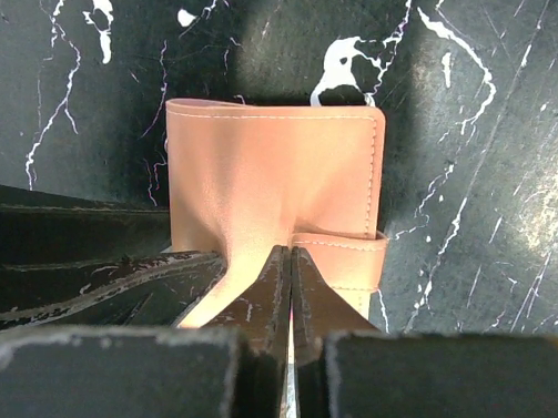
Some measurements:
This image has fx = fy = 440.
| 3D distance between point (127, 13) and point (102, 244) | 8.1 cm |
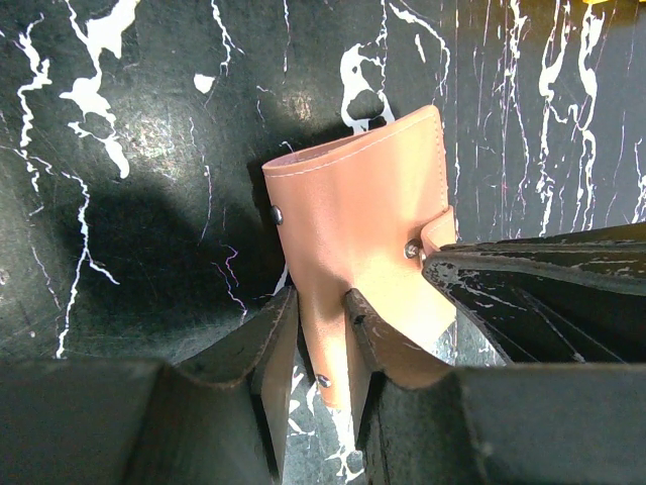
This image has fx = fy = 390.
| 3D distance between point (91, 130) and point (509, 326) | 13.9 cm |
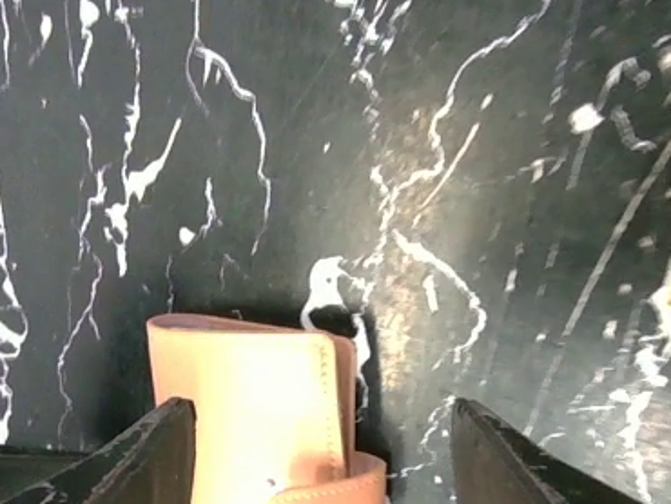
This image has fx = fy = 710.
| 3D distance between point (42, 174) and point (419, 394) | 16.7 cm |
